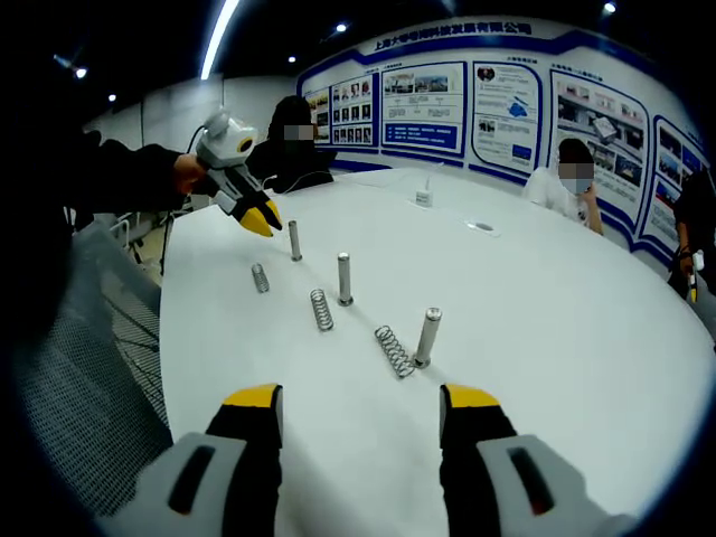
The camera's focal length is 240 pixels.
camera-to-surface at (500, 224) distance	0.49 m
the surface at (239, 102) distance to camera	2.90 m
lens-to-surface at (246, 209) distance	0.27 m
the surface at (479, 172) range from camera	1.89 m
the surface at (239, 90) distance to camera	2.76 m
the surface at (413, 239) depth estimate	0.39 m
camera-to-surface at (523, 173) distance	1.55 m
Distance (the surface at (500, 224), the surface at (413, 239))	0.27 m
